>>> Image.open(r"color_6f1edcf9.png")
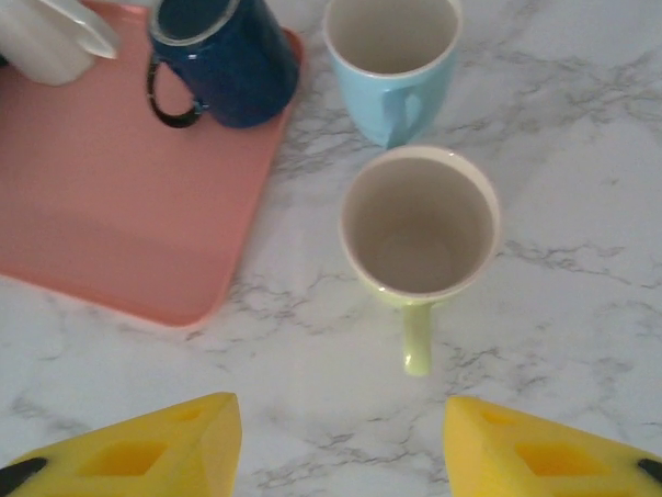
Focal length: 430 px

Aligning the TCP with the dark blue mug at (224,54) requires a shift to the left.
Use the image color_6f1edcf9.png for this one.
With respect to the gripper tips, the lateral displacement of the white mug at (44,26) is 25 cm to the left.
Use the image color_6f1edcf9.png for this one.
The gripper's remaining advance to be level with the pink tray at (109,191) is 28 cm.
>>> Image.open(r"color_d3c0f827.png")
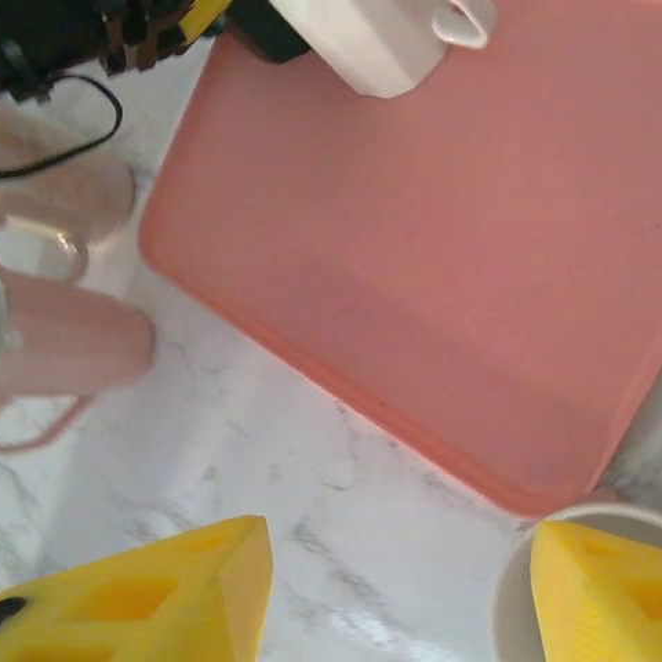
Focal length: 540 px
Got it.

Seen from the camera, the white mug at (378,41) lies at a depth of 30 cm.
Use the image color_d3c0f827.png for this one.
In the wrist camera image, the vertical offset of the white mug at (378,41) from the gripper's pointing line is 10 cm up.
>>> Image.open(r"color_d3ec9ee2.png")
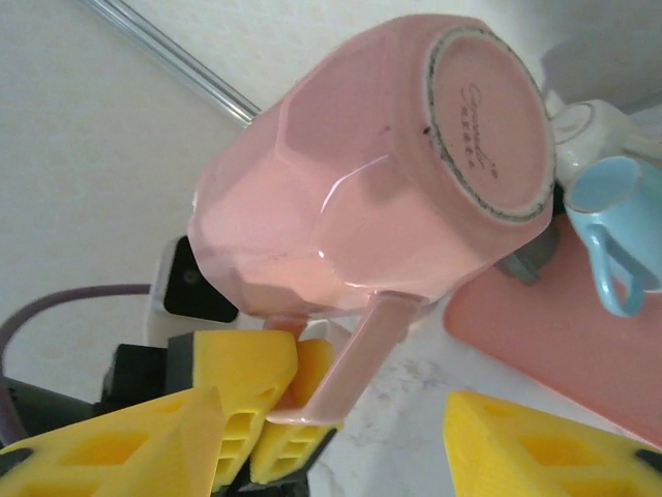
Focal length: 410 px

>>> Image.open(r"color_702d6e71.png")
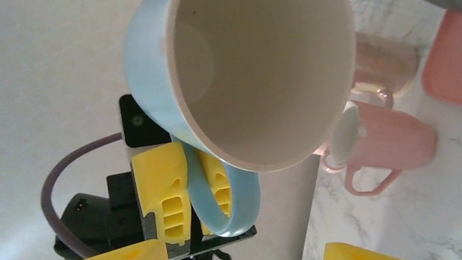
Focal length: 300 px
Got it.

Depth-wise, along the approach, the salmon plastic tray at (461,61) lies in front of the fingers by 29 cm.
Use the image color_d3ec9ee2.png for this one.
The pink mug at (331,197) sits 5 cm from the gripper's fingertips.
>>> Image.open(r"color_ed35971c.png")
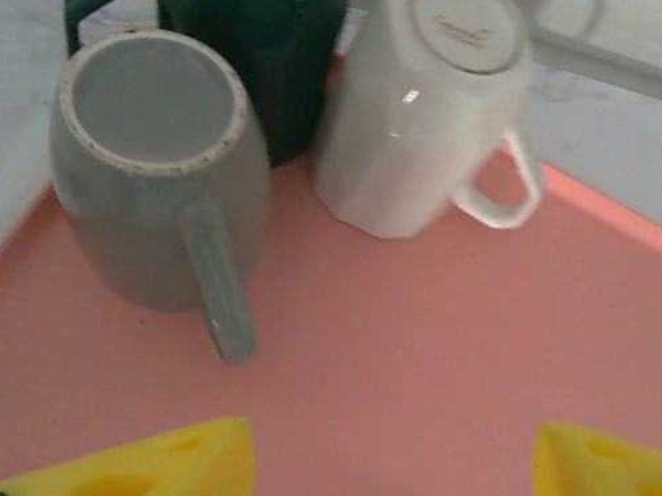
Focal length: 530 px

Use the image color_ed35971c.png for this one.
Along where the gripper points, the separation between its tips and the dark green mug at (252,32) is 15 cm.
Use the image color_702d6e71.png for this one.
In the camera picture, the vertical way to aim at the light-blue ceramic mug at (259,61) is up.
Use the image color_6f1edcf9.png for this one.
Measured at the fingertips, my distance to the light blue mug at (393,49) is 27 cm.
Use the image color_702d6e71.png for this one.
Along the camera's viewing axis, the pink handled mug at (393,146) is 36 cm out.
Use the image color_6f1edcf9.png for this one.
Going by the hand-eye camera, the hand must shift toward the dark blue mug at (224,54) up.
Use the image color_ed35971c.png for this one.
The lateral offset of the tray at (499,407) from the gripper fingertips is 5 cm to the right.
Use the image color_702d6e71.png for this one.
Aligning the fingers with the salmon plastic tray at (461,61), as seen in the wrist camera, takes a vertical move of 1 cm up.
